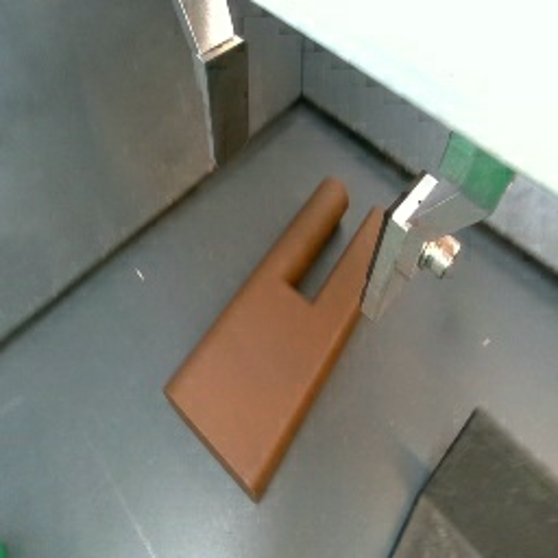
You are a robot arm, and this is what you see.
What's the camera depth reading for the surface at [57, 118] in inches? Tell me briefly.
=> The depth is 8.0 in.
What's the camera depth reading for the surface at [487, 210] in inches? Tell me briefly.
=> The depth is 3.7 in.
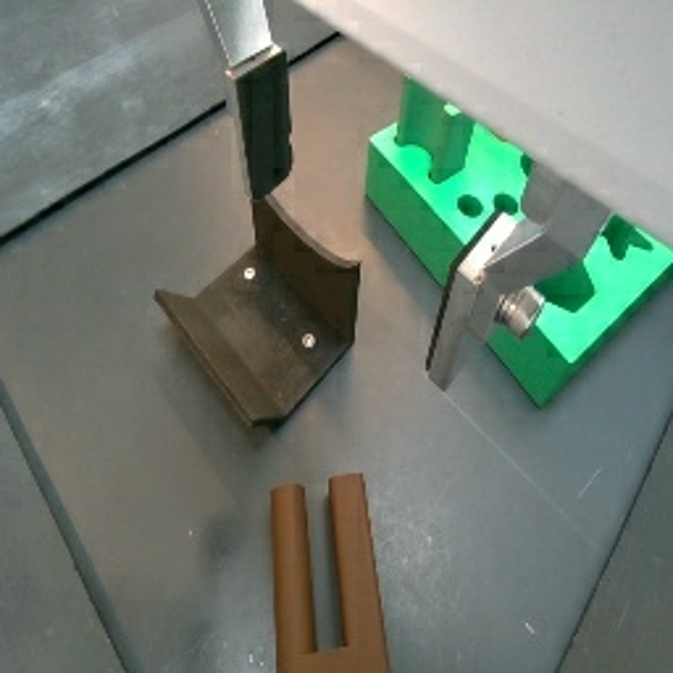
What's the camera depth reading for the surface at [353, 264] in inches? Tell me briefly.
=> The depth is 11.2 in.
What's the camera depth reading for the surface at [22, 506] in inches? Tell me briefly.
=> The depth is 10.3 in.
